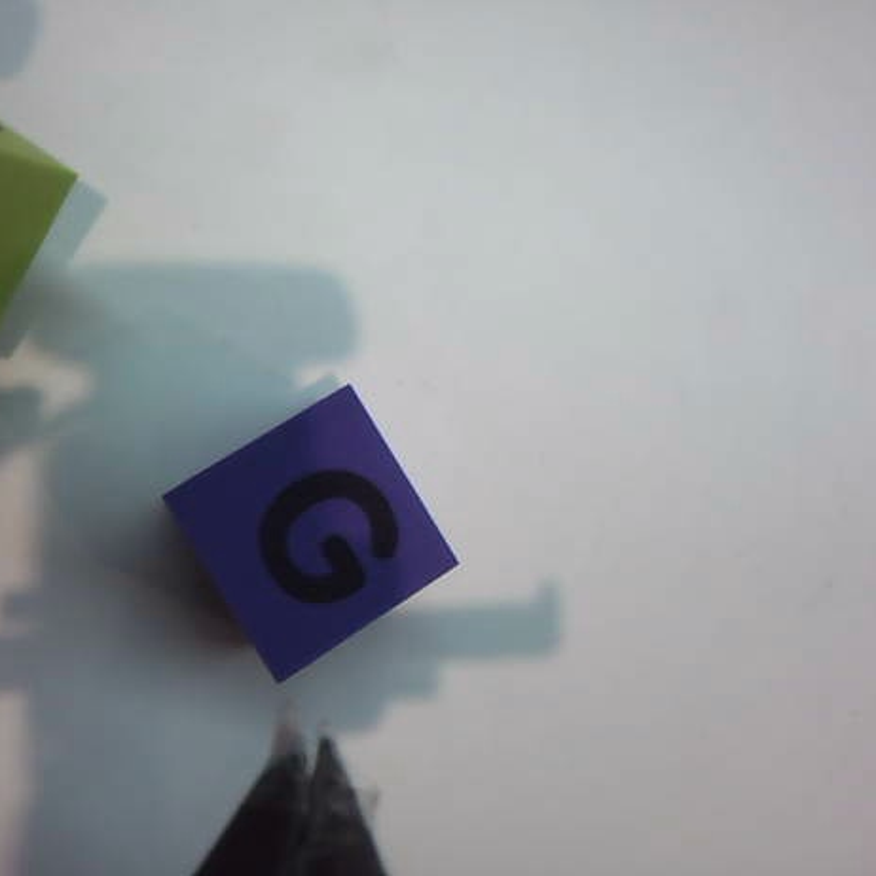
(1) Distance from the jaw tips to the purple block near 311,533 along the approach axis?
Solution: 0.09 m
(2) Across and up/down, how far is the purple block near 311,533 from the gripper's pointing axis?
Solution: 0.01 m left and 0.04 m down
